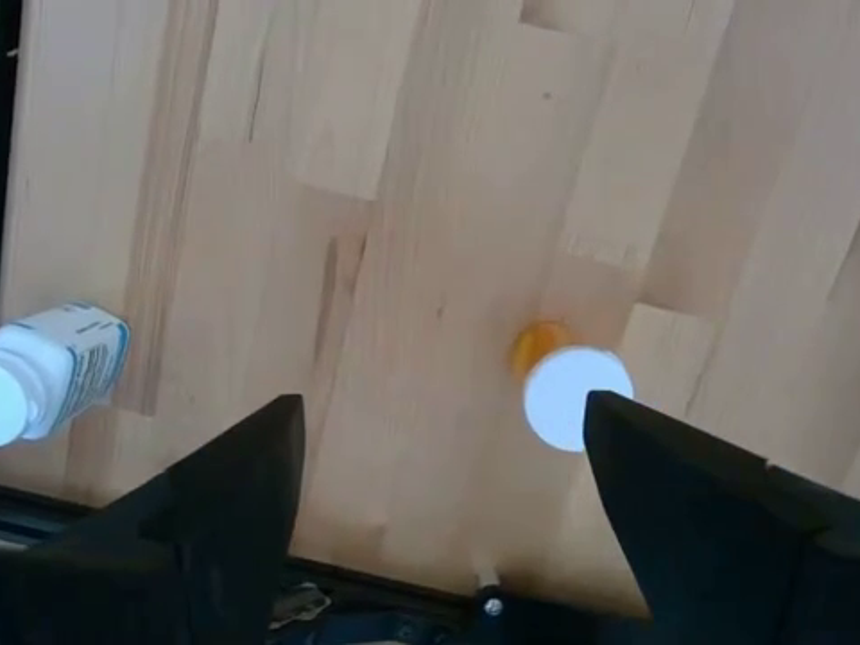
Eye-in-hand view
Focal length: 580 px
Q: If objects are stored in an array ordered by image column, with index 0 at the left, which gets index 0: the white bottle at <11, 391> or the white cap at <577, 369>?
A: the white bottle
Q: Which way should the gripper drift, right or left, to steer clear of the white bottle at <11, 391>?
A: right
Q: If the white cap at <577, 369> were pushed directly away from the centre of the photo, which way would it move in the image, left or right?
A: right
